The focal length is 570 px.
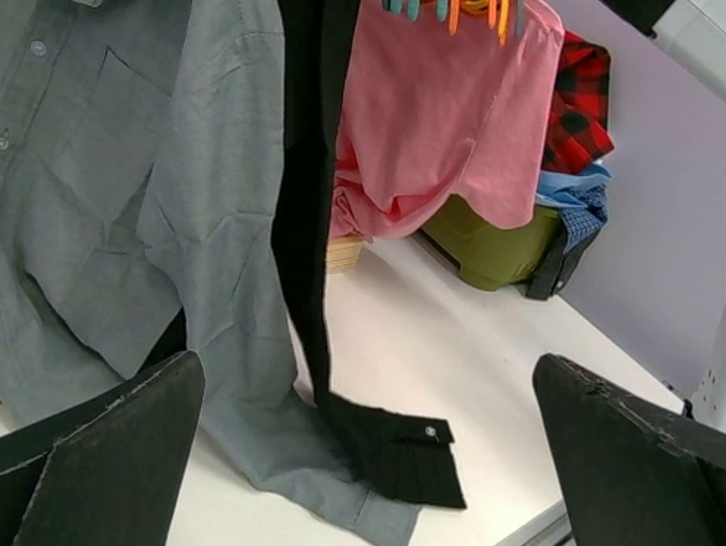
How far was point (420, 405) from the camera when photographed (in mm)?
664

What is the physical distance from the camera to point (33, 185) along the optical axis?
0.513 metres

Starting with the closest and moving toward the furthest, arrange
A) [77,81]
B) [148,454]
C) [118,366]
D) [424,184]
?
[148,454] → [77,81] → [118,366] → [424,184]

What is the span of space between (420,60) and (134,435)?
0.623 meters

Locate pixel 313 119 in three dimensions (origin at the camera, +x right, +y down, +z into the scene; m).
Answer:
(-0.037, -0.115, 0.435)

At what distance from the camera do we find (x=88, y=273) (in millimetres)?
520

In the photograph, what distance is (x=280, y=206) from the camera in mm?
477

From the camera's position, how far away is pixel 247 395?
535mm

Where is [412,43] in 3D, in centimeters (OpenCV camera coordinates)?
(5.7, -26.0, 65.2)

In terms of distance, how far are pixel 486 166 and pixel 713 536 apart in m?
0.618

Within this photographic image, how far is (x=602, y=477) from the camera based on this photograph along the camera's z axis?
106 mm

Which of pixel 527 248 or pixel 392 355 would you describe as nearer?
pixel 392 355

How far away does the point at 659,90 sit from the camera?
87.3cm

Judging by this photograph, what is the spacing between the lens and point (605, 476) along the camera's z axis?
4.12 inches

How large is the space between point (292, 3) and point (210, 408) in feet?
1.108

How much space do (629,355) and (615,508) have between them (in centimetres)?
95.7

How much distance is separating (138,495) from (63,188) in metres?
0.468

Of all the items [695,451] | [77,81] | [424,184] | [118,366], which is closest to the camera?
[695,451]

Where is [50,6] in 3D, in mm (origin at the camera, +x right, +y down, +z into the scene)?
(-239, -204, 447)

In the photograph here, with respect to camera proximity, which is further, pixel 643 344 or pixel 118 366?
pixel 643 344

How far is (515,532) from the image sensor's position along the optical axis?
561mm

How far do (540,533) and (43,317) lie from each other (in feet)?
1.741

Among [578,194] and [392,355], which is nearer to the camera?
[392,355]
